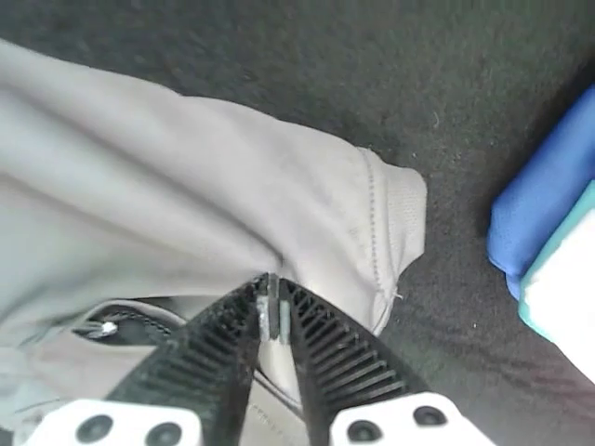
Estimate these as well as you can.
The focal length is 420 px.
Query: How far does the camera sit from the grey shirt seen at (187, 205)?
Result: 5.8 inches
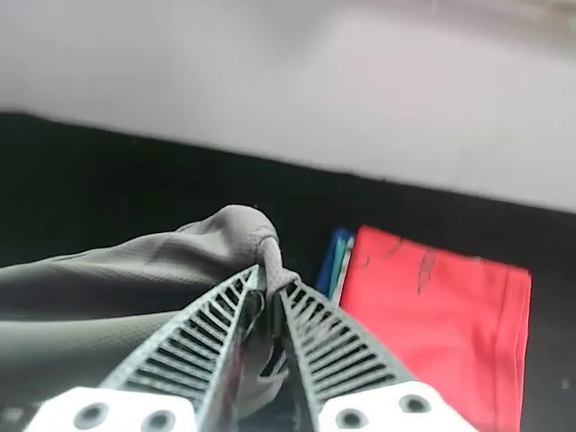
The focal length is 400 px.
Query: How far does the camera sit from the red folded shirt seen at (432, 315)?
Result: 14.7 inches
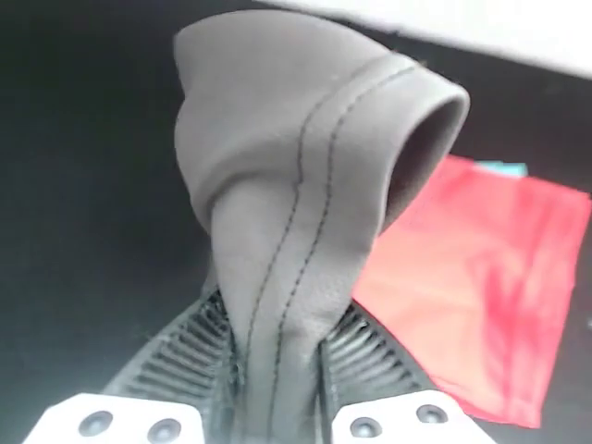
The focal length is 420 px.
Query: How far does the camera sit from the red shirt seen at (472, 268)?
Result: 12.4 inches
